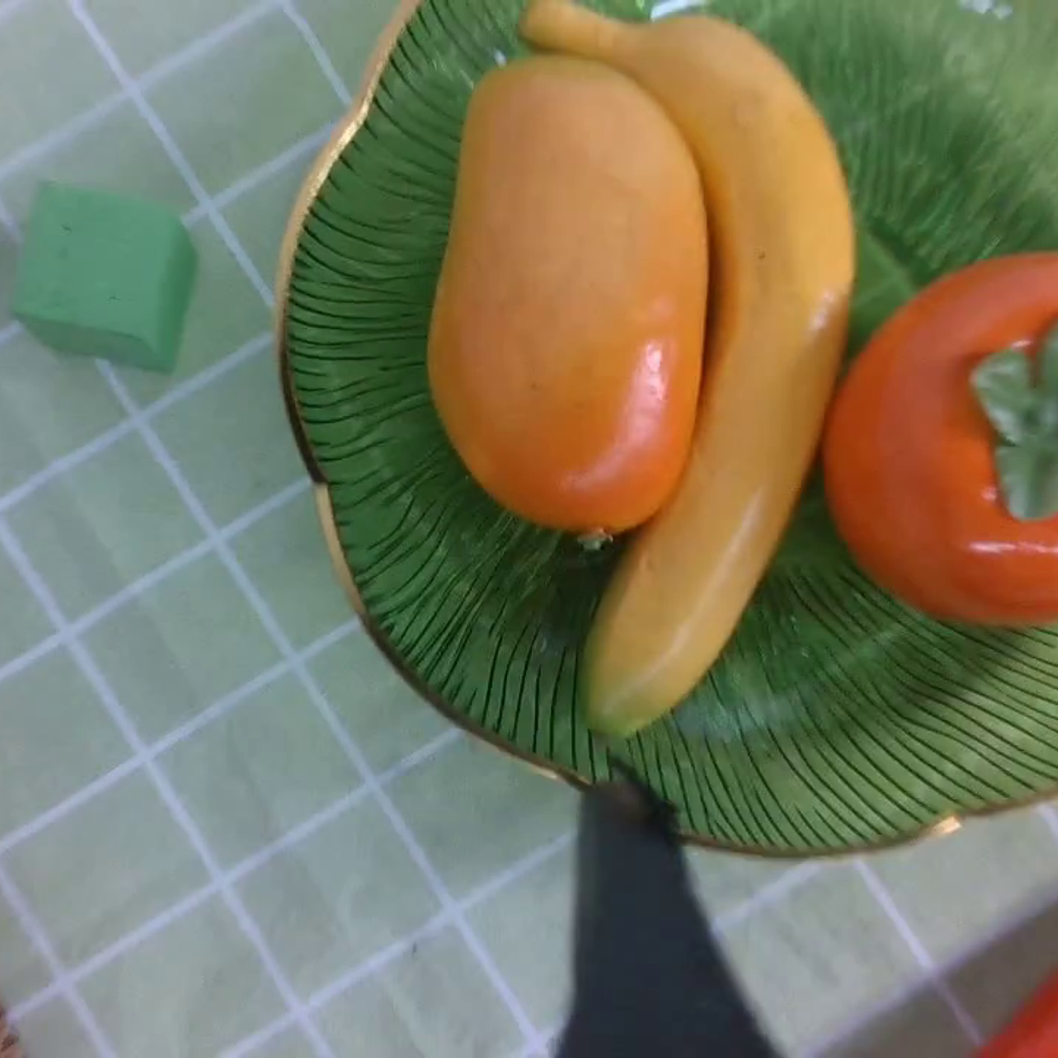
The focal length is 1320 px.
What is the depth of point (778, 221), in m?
0.294
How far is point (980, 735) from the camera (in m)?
0.315
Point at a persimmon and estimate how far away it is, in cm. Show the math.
Pixel: (1020, 416)
Edge pixels: (1019, 256), (1019, 623)
Span in the image = 623 - 256 = 367 px
Actual span: about 7.8 cm
Depth = focal length * actual span / span in the image = 1320 * 7.8 / 367 = 28.1 cm
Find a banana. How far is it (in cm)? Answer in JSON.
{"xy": [739, 108], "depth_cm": 30.0}
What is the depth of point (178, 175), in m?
0.377
